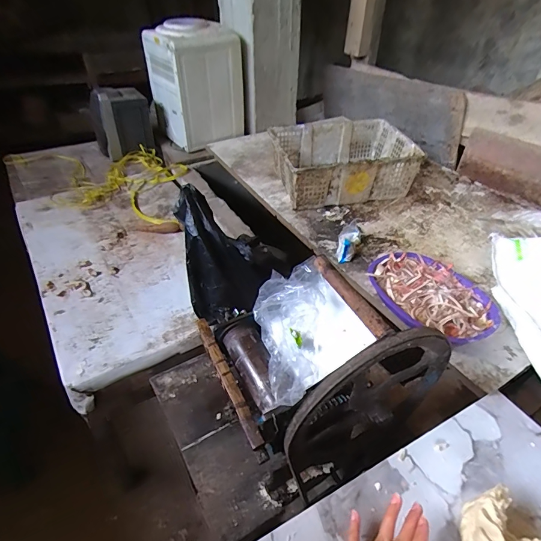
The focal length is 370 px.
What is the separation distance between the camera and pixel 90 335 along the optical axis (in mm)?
885

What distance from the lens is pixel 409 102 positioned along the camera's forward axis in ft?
5.086

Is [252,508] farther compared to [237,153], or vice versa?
[237,153]

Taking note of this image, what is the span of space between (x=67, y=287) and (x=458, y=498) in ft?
3.281

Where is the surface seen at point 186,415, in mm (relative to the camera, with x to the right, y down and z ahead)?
(-165, 286, 721)

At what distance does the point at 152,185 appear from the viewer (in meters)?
1.484

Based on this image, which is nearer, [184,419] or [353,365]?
[353,365]

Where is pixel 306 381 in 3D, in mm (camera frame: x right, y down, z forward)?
(48, 148, 489)

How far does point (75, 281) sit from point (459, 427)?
3.216 feet

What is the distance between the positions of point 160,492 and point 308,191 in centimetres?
108.6

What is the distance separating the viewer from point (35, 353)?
1.178 metres

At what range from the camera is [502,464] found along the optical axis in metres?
0.432

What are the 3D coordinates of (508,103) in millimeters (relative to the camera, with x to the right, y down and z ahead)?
(808, -569, 1258)

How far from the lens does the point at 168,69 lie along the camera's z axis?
58.27 inches

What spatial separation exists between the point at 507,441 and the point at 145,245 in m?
1.032

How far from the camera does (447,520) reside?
15.36 inches

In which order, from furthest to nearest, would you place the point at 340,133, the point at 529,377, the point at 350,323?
the point at 340,133, the point at 529,377, the point at 350,323

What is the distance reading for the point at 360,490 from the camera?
413mm

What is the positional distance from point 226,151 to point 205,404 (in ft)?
3.954

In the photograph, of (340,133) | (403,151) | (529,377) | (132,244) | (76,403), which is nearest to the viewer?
(76,403)

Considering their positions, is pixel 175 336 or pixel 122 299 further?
pixel 122 299

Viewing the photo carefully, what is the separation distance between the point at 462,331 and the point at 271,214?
0.697 m

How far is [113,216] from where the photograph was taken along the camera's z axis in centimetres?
127.2
